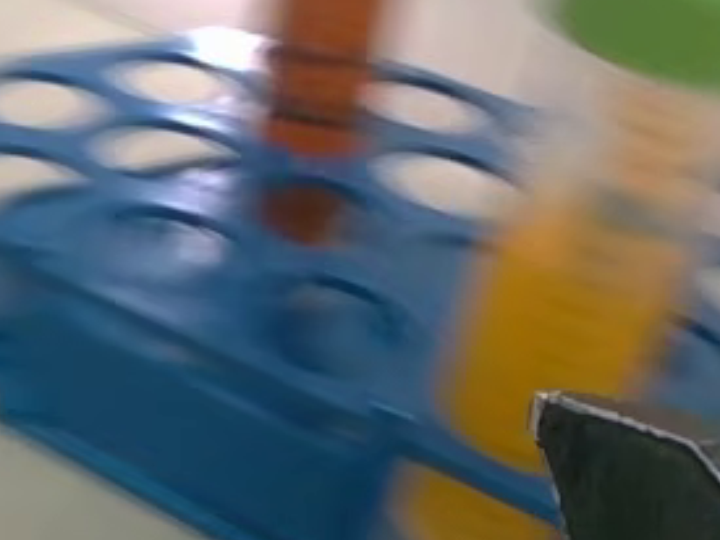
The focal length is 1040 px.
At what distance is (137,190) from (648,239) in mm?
102

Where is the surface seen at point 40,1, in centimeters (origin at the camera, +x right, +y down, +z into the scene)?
(-11.9, -10.1, 37.8)

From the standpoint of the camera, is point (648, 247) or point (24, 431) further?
point (24, 431)

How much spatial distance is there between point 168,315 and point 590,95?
7.6 centimetres

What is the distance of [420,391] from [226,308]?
1.42 inches

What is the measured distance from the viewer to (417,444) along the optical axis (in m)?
0.162

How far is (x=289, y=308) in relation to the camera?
189 mm

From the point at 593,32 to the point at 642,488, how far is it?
5.9cm

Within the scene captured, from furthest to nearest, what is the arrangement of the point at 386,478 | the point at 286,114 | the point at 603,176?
the point at 286,114 → the point at 386,478 → the point at 603,176

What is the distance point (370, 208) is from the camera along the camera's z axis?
0.727 feet

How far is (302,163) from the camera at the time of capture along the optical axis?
225mm

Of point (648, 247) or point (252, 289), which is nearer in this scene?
point (648, 247)

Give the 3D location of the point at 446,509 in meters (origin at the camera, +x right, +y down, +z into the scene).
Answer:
(0.014, 0.039, 0.172)

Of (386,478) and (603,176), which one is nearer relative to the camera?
(603,176)

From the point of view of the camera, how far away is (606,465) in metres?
0.094

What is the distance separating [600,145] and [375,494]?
72 mm

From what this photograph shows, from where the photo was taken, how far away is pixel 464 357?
0.535 feet

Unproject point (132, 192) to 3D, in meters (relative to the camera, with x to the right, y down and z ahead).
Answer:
(-0.045, -0.015, 0.200)

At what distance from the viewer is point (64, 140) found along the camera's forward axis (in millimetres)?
211

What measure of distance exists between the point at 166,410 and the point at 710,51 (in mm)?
108

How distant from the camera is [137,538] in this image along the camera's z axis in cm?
18.9

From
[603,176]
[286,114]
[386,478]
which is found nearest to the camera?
[603,176]

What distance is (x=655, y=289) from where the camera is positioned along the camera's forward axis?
14.4 centimetres
